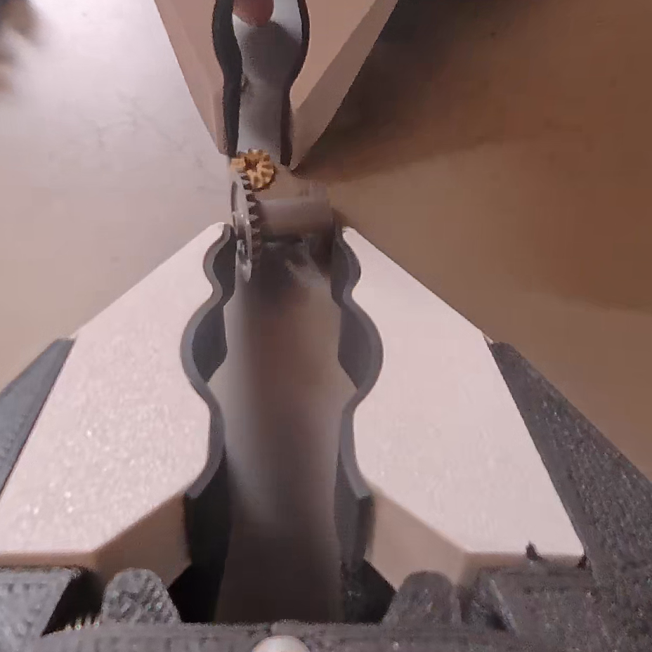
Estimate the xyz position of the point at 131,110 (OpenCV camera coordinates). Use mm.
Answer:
(-61, -67, 167)

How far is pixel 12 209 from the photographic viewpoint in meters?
0.159

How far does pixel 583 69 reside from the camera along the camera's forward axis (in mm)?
172

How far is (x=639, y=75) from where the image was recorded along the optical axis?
0.172 metres

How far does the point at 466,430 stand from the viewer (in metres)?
0.082

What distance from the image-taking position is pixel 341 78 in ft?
0.452

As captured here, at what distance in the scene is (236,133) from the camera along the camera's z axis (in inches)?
6.04

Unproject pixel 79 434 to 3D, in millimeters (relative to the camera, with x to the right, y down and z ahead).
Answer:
(-34, 15, 77)

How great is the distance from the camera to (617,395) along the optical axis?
0.151 meters

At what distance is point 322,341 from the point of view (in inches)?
5.99

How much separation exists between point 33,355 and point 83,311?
18 mm

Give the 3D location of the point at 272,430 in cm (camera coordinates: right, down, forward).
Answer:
(-1.4, 2.6, 14.7)

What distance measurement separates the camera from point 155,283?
4.16 inches
